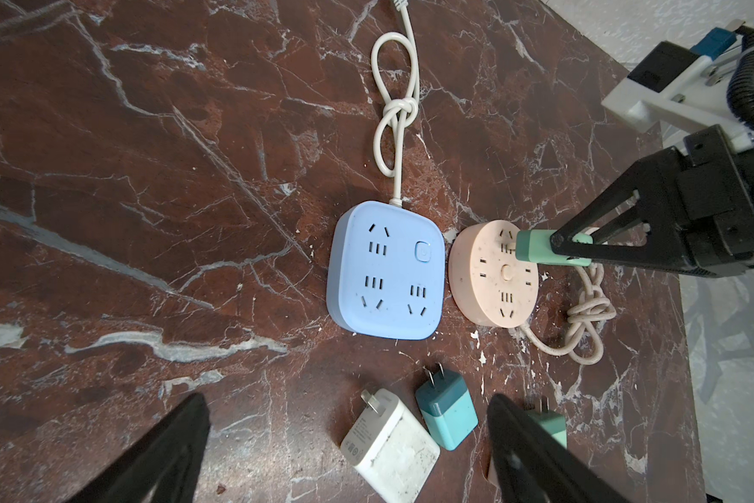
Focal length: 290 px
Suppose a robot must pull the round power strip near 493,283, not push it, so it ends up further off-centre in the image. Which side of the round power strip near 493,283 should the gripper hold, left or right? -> Right.
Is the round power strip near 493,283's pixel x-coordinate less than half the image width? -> No.
